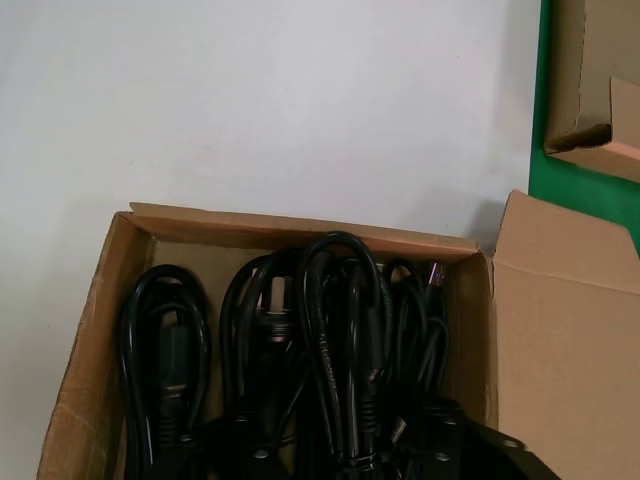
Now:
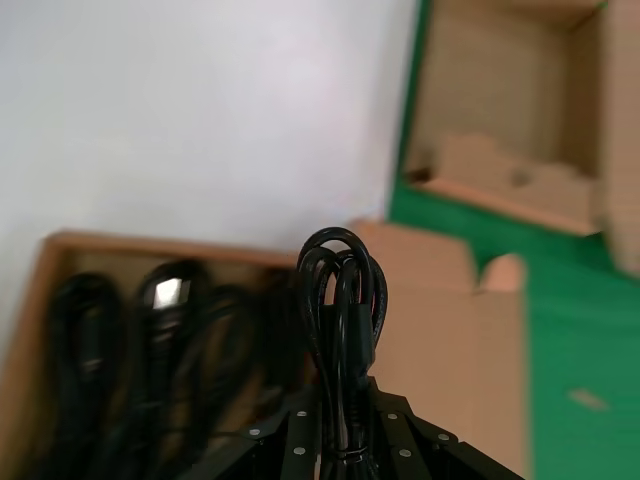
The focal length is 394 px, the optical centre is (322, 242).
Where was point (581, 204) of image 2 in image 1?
out of view
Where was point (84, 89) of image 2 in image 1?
[157, 35]
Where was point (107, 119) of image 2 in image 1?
[185, 71]
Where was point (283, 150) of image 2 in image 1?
[400, 111]
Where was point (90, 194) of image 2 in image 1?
[165, 165]
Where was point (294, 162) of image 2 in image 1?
[414, 126]
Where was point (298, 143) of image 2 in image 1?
[417, 102]
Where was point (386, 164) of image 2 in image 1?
[525, 130]
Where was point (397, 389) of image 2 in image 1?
[563, 425]
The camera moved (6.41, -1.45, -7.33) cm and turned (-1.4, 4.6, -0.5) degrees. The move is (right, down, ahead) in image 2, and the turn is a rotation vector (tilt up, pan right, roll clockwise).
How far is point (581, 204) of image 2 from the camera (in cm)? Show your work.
Match in image 1: out of view, so can't triangulate
Depth ≈ 35.8 cm
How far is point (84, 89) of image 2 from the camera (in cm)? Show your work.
Match in image 1: (157, 35)
Lens distortion: small
Corrected for the turn = (157, 35) rotated by (1.4, -4.6, 0.5) degrees = (118, 13)
Parallax in y = 13 - 89 = -76 px
Pixels from centre = 13 - 242 = -229 px
Depth = (focal length * move down - pixels from centre * move ahead) / parallax = (394 * (-1.45) - (-229) * (-7.33)) / (-76) = (-571.3 - 1678.57) / (-76) = -2249.87 / (-76) = 29.6 cm
